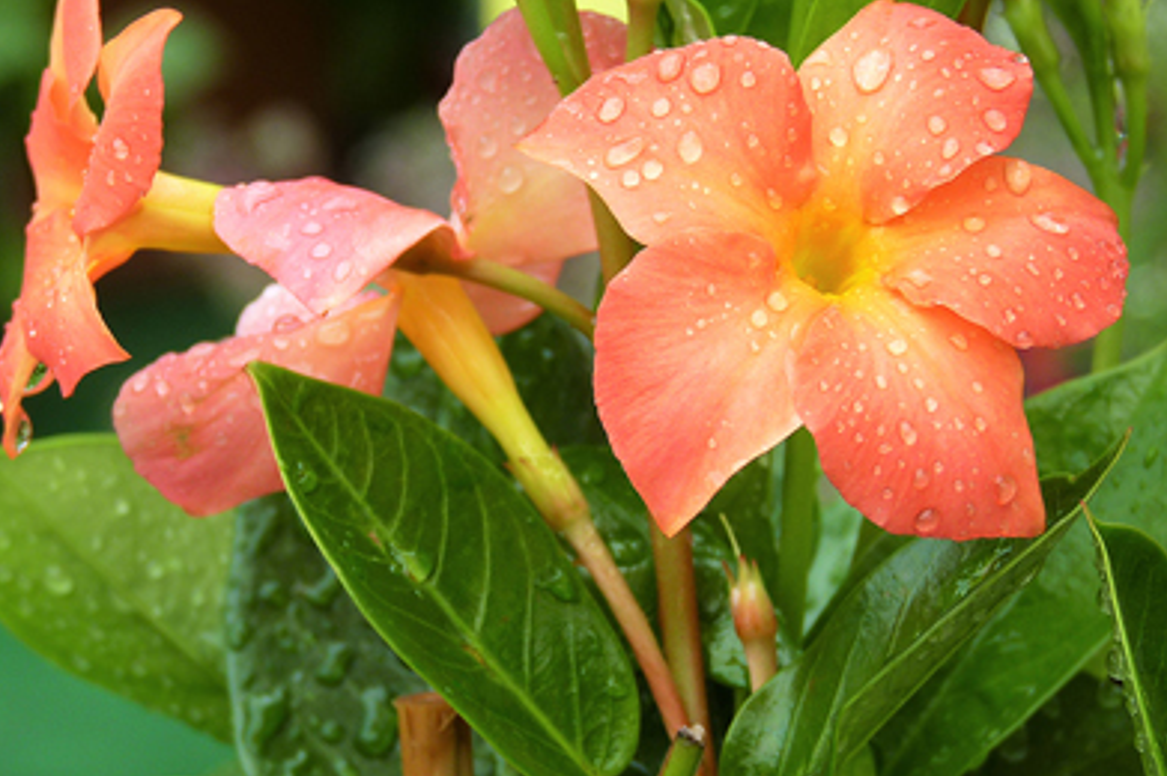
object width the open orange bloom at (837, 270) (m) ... 0.066
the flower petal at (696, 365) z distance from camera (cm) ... 27.0
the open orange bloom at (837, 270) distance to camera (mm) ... 295
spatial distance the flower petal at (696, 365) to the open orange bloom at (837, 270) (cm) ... 3.3
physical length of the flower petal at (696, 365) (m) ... 0.033
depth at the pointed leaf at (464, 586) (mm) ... 295
